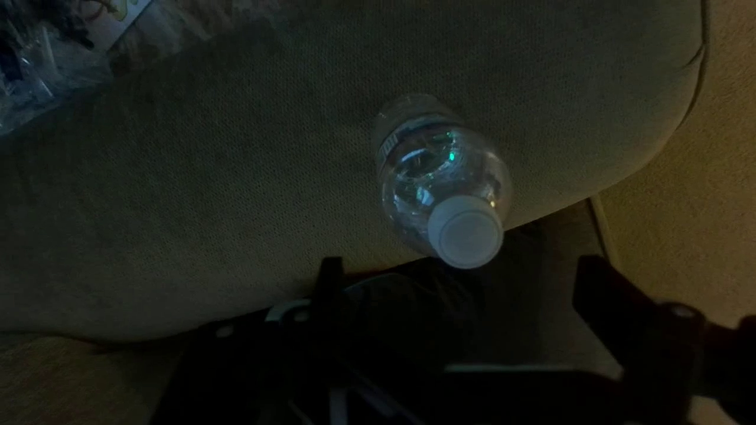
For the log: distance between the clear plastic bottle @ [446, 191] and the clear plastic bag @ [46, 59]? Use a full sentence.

The vector from the clear plastic bottle @ [446, 191] to the clear plastic bag @ [46, 59] has a length of 436 mm.

